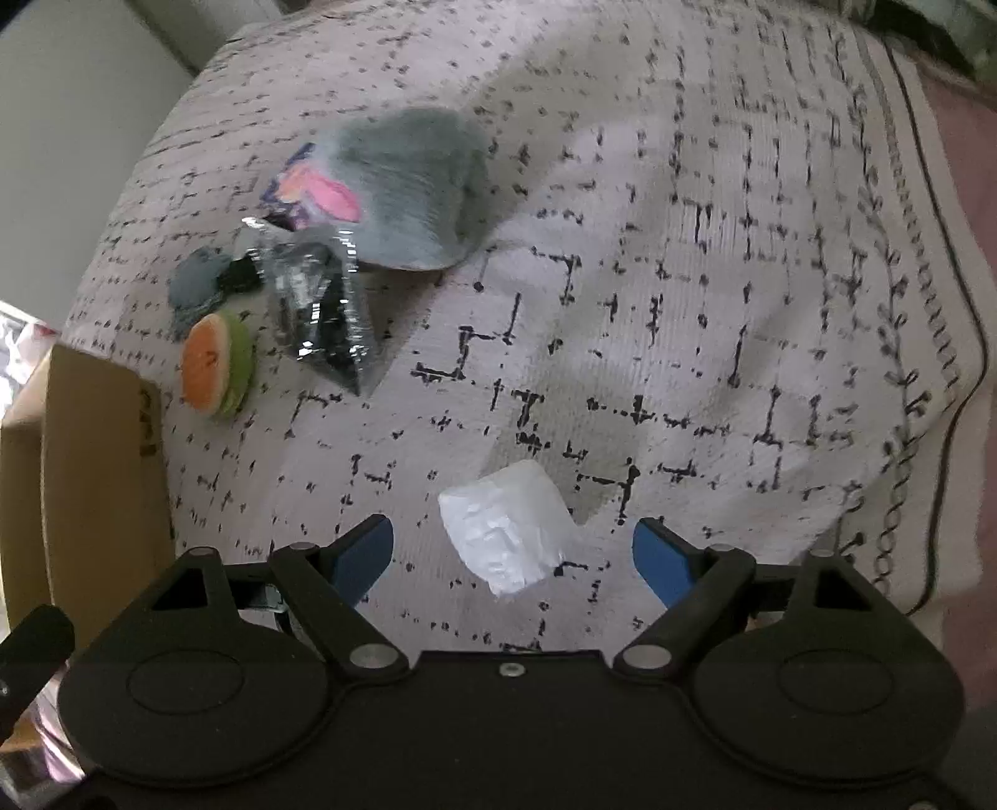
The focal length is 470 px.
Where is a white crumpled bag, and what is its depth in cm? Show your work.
Location: (505, 526)
Endpoints: (487, 475), (536, 583)
Size in the image = √((536 − 487)² + (583 − 475)²) = 119 px
True size ≈ 4.1 cm
Distance from the camera = focal length × true size / size in the image = 470 × 4.1 / 119 = 16.2 cm
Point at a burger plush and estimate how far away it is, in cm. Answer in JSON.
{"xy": [219, 364], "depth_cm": 21.1}
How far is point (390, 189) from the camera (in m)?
0.15
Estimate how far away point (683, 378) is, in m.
0.18
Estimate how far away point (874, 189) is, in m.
0.19
